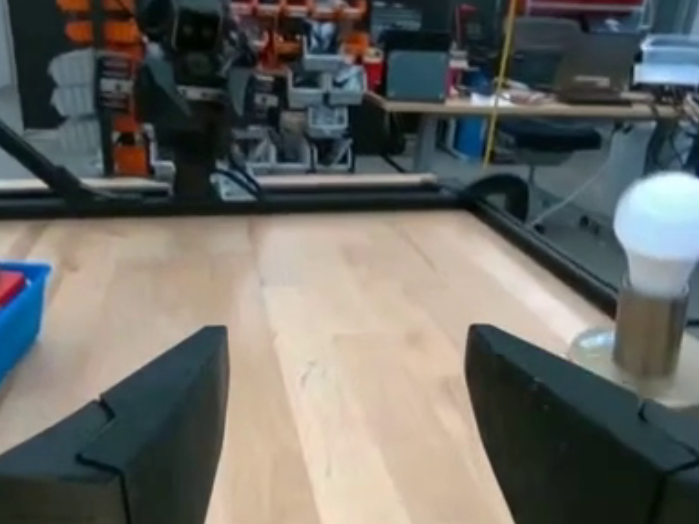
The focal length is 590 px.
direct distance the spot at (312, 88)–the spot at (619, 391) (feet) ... 7.4
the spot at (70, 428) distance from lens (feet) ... 0.2
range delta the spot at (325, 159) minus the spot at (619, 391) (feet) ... 7.6
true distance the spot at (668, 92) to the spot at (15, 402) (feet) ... 9.5
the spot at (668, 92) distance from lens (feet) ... 8.7
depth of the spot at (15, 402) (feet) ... 1.2
